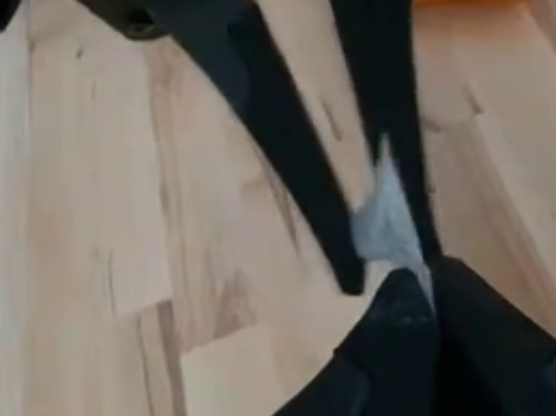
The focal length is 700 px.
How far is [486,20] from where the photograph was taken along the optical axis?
1.173 feet

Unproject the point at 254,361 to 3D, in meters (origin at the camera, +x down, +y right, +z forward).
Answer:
(0.070, -0.009, 0.325)

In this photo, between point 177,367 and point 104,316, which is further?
point 104,316

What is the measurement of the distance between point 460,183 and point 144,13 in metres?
0.215

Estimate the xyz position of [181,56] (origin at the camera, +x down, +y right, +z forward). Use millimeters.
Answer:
(-96, -59, 446)

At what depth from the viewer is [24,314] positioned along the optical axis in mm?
400

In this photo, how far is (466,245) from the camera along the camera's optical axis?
305mm

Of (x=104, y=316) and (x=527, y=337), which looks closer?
(x=527, y=337)

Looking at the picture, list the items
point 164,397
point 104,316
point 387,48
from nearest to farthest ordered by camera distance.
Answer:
point 387,48 < point 164,397 < point 104,316

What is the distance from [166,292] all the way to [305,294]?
0.078 metres

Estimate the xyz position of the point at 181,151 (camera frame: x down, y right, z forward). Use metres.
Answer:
(-0.033, -0.054, 0.407)

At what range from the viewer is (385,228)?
13.2 cm

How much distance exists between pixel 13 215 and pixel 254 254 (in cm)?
17.1

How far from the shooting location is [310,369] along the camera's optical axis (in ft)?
1.022

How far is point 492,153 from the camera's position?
32.0cm

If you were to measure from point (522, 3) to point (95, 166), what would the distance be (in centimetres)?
26.4

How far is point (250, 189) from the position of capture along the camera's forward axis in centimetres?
37.3

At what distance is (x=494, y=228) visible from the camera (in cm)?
30.3

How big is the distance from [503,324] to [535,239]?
23.0 centimetres

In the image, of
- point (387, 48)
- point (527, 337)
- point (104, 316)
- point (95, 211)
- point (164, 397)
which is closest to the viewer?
point (527, 337)

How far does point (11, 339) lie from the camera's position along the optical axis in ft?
1.296

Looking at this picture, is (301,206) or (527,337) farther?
(301,206)

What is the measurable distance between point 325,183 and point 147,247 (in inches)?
10.23
